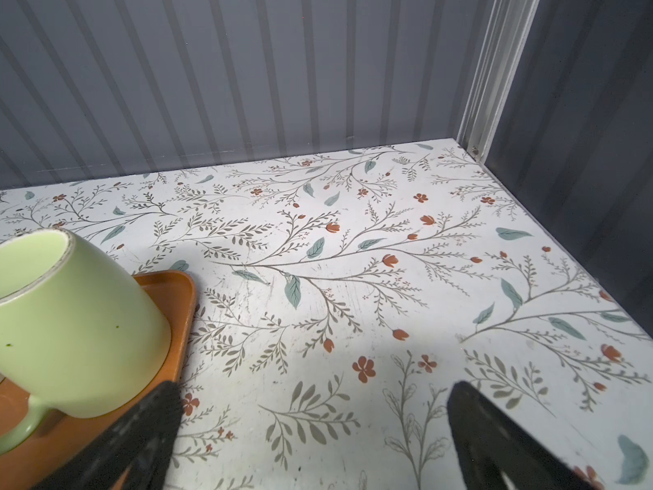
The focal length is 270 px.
the green mug @ (56,317) sideways distance from gripper ... 14 cm left
gripper advance to level with the green mug @ (56,317) ... 5 cm
